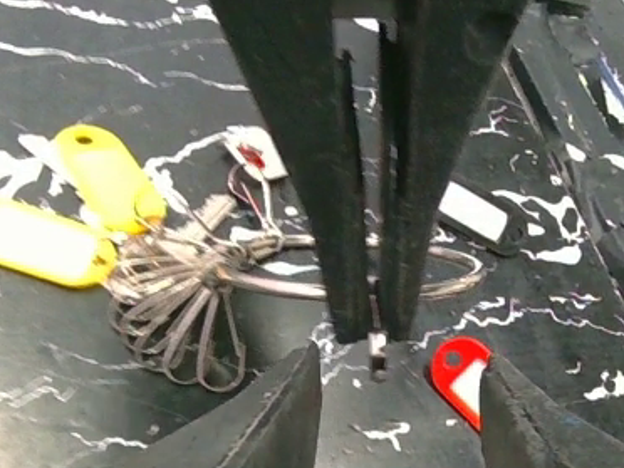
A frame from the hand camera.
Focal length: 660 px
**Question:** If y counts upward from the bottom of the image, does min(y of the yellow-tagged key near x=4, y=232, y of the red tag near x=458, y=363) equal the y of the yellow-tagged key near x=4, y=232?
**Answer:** no

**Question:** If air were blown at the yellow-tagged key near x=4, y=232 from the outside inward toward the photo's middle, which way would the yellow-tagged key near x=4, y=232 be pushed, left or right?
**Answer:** right

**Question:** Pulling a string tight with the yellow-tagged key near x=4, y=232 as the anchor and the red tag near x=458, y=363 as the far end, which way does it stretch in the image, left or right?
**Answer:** right

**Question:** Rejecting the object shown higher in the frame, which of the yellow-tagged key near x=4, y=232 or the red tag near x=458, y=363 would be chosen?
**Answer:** the red tag

